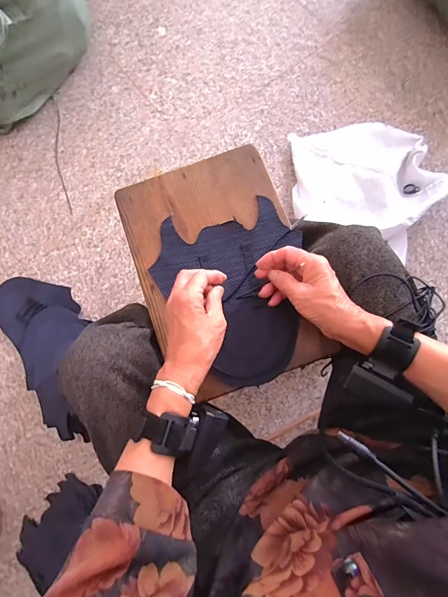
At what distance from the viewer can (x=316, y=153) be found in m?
0.86

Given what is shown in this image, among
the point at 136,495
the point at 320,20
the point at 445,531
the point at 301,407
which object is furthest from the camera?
the point at 320,20

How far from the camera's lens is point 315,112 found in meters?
0.93

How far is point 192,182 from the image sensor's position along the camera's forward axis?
46.8 centimetres

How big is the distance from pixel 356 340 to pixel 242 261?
18.4 cm

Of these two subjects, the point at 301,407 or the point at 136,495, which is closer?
the point at 136,495

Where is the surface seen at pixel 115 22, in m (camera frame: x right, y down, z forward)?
(-0.361, -0.920, 1.034)

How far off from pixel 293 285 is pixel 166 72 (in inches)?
38.28

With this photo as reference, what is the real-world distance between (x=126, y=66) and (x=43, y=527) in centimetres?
130.1

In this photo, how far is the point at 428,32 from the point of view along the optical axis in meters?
0.95

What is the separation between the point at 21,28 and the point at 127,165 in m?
0.40

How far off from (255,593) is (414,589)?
108 mm

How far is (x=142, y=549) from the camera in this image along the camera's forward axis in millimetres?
260

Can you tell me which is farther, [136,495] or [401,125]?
[401,125]

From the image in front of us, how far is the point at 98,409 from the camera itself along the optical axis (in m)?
0.37

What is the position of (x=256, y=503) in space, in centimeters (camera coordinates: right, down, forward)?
(3.5, 22.4, 35.4)

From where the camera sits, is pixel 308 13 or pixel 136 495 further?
pixel 308 13

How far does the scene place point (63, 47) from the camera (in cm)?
91.2

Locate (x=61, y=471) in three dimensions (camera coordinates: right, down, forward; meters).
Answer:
(-0.395, 0.419, 0.797)

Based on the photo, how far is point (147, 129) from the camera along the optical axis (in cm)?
95.4

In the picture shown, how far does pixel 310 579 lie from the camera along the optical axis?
0.24 meters

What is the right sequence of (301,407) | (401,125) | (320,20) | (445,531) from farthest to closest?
1. (320,20)
2. (401,125)
3. (301,407)
4. (445,531)

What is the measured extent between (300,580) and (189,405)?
0.16 metres
